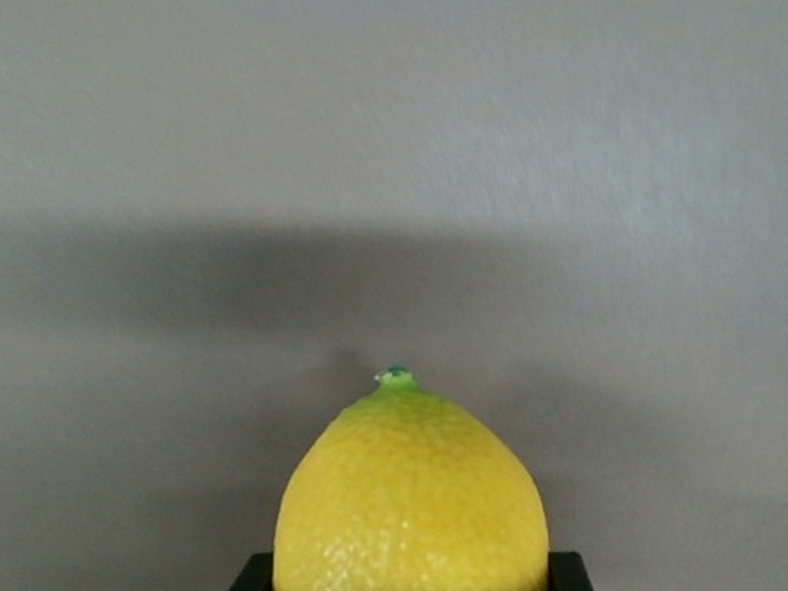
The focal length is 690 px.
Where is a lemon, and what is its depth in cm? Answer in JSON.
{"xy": [412, 543], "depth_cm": 12.5}
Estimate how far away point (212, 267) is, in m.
0.202
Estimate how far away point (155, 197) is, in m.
0.199
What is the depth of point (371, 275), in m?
0.202
